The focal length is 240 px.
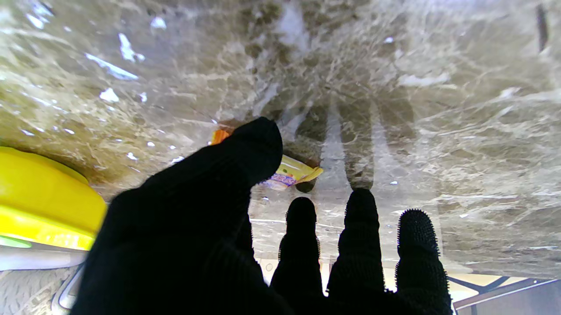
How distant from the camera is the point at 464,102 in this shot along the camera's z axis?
93mm

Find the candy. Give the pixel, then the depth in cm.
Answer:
(292,172), 14.7 cm

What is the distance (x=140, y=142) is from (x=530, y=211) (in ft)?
0.867

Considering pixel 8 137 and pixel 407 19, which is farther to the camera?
pixel 8 137

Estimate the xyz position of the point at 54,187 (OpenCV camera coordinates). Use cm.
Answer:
(-15.3, 1.8, 15.8)

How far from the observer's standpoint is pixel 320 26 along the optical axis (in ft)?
0.243

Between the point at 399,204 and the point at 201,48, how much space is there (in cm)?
16.6

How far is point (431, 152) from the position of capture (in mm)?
122

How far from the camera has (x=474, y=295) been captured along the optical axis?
0.407 meters

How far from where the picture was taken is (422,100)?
0.094m

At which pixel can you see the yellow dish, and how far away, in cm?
[39, 196], 14.7 cm

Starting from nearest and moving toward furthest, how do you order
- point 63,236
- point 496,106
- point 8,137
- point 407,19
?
point 407,19 → point 496,106 → point 8,137 → point 63,236

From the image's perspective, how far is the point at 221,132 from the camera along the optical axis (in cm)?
12.4

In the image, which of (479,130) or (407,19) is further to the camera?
(479,130)

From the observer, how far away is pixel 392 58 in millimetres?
80

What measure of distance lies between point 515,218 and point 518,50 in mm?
165

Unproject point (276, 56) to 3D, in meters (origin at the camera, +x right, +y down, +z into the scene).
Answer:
(-0.003, -0.037, 0.084)

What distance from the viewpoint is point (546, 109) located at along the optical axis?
91 millimetres

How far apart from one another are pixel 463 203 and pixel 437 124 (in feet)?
0.315
